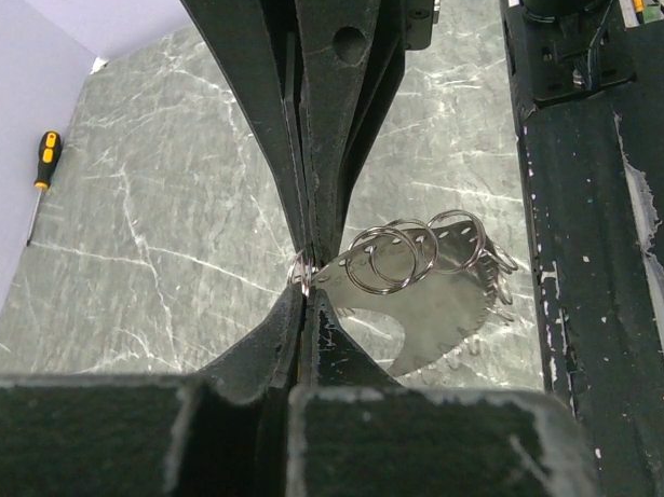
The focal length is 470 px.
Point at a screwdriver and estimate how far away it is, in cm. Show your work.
Position in the image: (51, 143)
Edges: (26, 245), (54, 132)
Size in the image = sqrt((54 - 26)^2 + (245 - 132)^2) = 116 px
Actual size ≈ 18.8 cm
Distance from the camera = focal length * actual size / size in the image = 470 * 18.8 / 116 = 76.2 cm
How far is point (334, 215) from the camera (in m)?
0.145
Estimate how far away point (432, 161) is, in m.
0.397
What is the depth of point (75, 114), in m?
0.796
